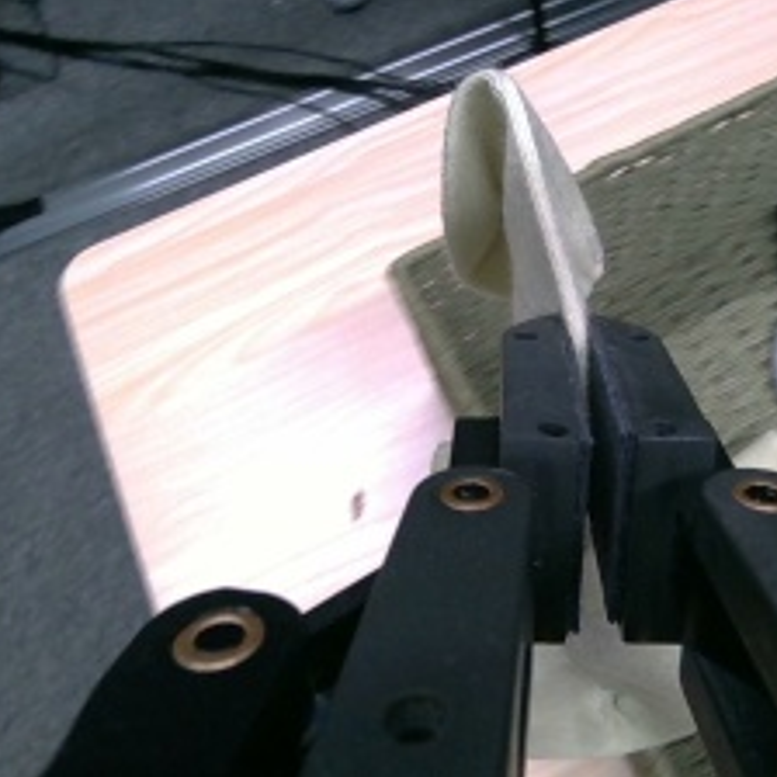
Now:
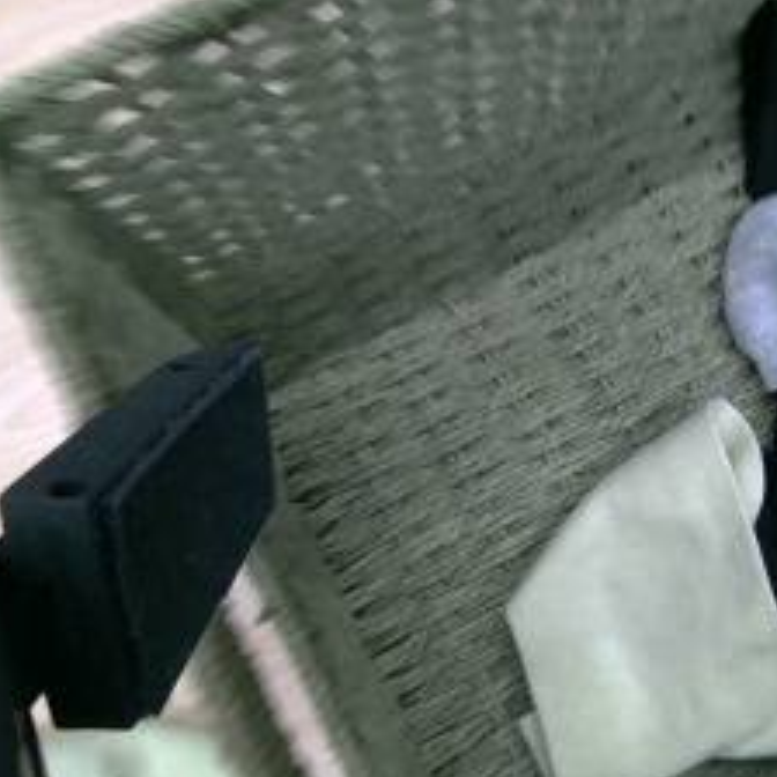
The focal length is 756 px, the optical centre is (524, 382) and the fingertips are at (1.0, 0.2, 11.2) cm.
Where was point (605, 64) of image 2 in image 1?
[696, 228]
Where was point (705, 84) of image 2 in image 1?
[757, 238]
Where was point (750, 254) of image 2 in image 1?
out of view
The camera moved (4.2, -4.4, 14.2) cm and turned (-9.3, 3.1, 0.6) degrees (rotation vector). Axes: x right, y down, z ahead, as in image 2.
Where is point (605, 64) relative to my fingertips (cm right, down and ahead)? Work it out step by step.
Same point in image 1: (696, 228)
Lens distortion: small
With the camera's turn undone = (696, 228) rotated by (9.3, -3.1, -0.6) degrees = (658, 95)
Disparity in x = 658 − 605 = 53 px
Pixels from centre = 658 − 524 = 134 px
Depth = (focal length × move right − pixels from centre × move ahead) ÷ disparity = (756 × 4.2 − 134 × 14.2) ÷ 53 = (3175.2 − 1902.8) ÷ 53 = 1272.4 ÷ 53 = 24.0 cm
Right of the camera = (x − centre x) × depth ÷ focal length = (605 − 524) × 24.0 ÷ 756 = 2.6 cm
Down from the camera = (y − centre y) × depth ÷ focal length = (64 − 382) × 24.0 ÷ 756 = -10.1 cm
From the fingertips = (right, down, depth) − fingertips = (2.6, -10.1, 24.0) − (1.0, 0.2, 11.2) = (1.6, -10.3, 12.8) cm
Between the fingers? no
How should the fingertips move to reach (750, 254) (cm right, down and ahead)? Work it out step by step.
Same point in image 1: out of view, so can't triangulate
Estimated depth ≈ 24.8 cm
Right of the camera = (x − centre x) × depth ÷ focal length = (750 − 524) × 24.8 ÷ 756 = 7.4 cm
Down from the camera = (y − centre y) × depth ÷ focal length = (254 − 382) × 24.8 ÷ 756 = -4.2 cm
From the fingertips = (right, down, depth) − fingertips = (7.4, -4.2, 24.8) − (1.0, 0.2, 11.2) = (6.4, -4.4, 13.6) cm
Between the fingers? no
